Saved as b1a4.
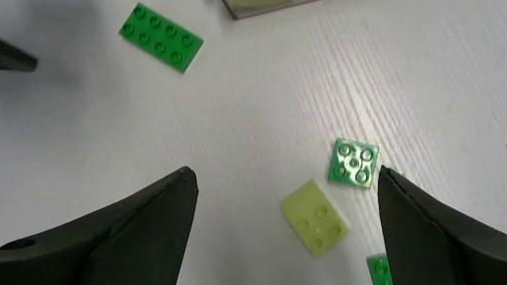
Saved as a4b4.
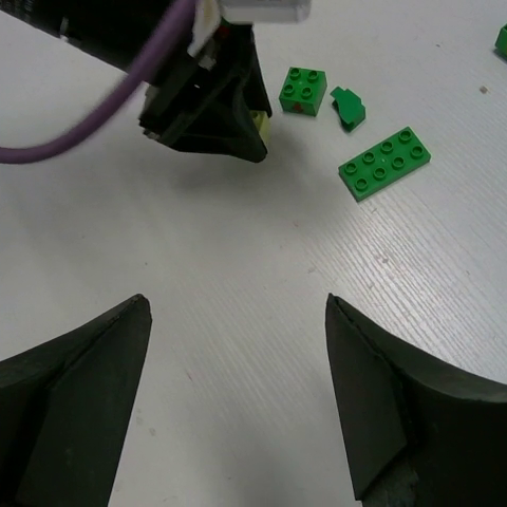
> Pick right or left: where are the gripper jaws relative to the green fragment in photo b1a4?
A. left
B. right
B
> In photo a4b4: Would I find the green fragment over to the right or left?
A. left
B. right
B
